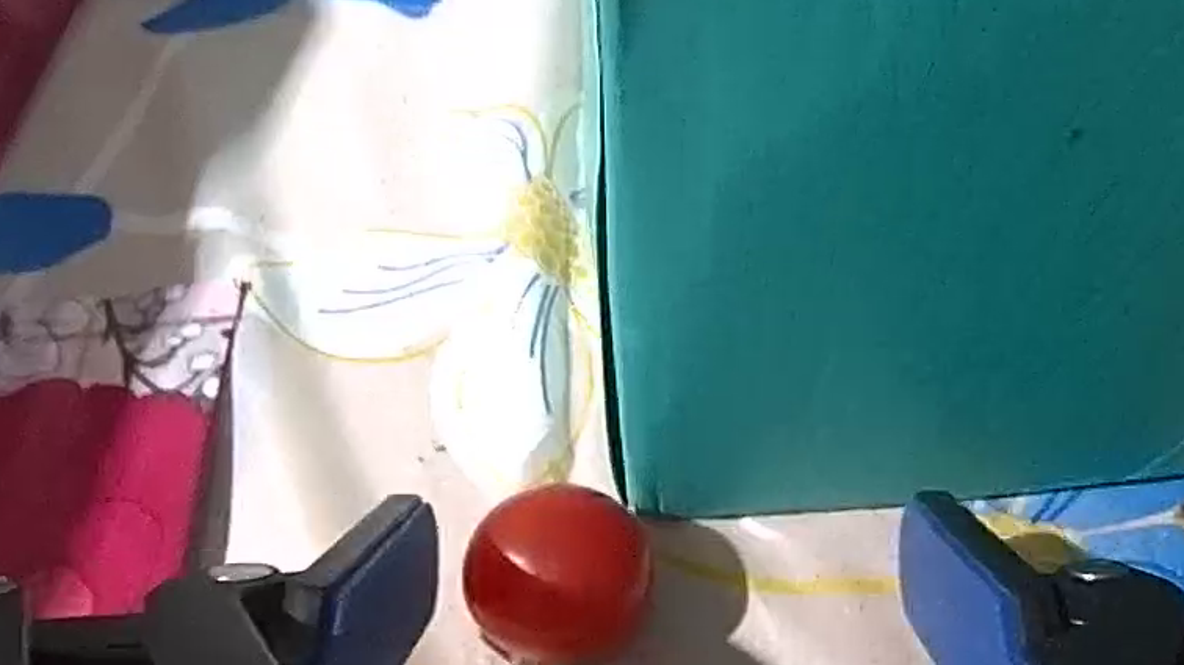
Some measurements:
Input: From which side should air be blown at the box at [1006, 169] to move it away from the photo's middle, left or right?
Output: left
Input: Between saying the box at [1006, 169] is on the photo's right and saying it is on the photo's left, which is accurate, the second or the first?
Output: the first
